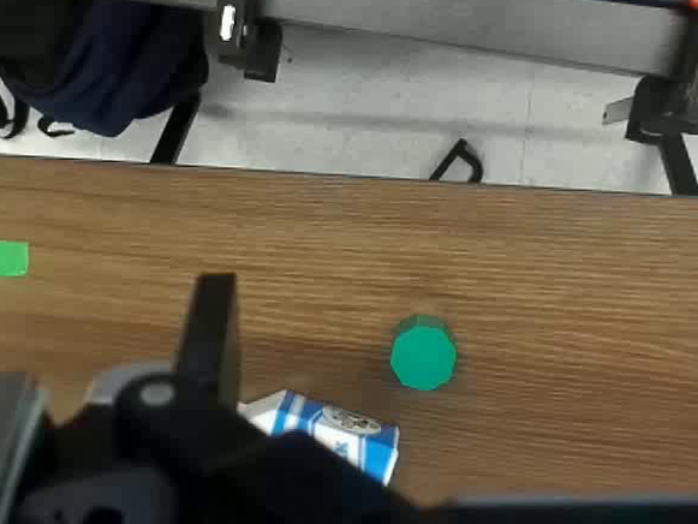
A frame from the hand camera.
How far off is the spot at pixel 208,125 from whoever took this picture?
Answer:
Its depth is about 1341 millimeters.
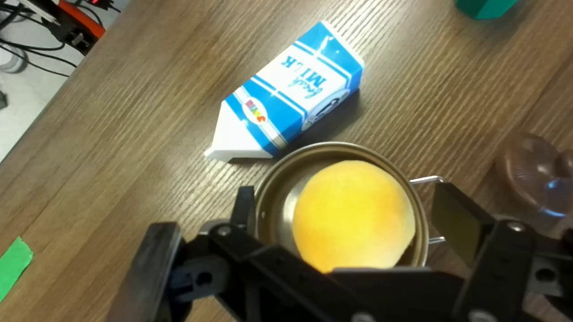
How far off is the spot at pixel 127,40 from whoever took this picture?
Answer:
Its depth is about 263 millimeters.
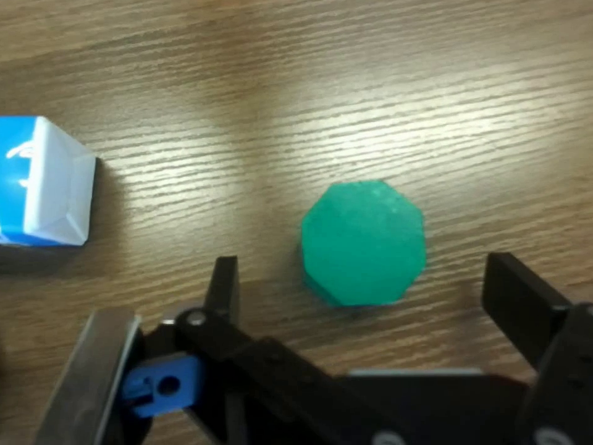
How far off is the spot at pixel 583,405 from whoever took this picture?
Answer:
Its depth is about 78 millimeters.
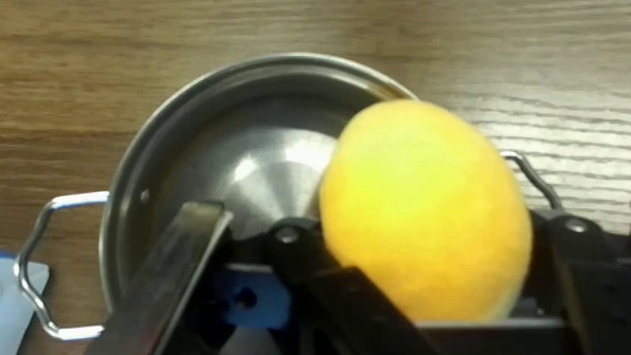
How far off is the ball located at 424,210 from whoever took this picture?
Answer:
Its depth is about 123 millimeters.
